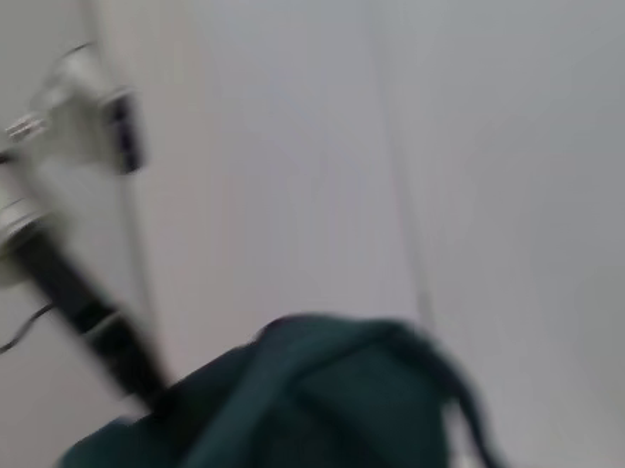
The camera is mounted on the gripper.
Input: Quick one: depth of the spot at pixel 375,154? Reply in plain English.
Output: From the lens, the spot at pixel 375,154 is about 79.7 cm away.
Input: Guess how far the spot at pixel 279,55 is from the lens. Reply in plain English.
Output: The spot at pixel 279,55 sits 91.6 cm from the camera.
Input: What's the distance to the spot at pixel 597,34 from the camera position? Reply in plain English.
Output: The camera sees the spot at pixel 597,34 at a depth of 56.5 cm.
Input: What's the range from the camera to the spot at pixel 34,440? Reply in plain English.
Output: Seen from the camera, the spot at pixel 34,440 lies at a depth of 144.0 cm.
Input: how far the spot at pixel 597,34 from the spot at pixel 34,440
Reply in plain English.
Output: Taking depth into account, the spot at pixel 597,34 and the spot at pixel 34,440 are 119.2 cm apart.
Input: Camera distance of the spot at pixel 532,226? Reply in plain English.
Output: The camera is separated from the spot at pixel 532,226 by 64.3 cm.
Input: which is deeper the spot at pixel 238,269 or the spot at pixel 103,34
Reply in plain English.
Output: Of the two, the spot at pixel 238,269 and the spot at pixel 103,34, the farther is the spot at pixel 103,34.
